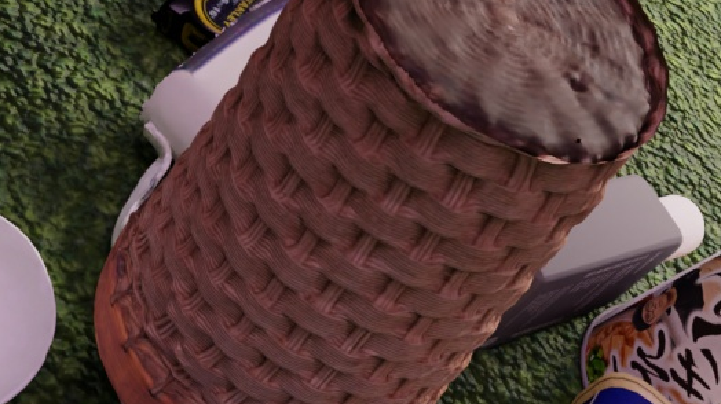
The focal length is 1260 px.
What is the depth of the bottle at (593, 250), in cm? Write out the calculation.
Edges: (483, 347), (701, 213)
True size ≈ 14.0 cm
Apparent size = √((701 - 483)² + (347 - 213)²) = 256 px
Distance from the camera = focal length × true size / apparent size = 1260 × 14.0 / 256 = 68.9 cm
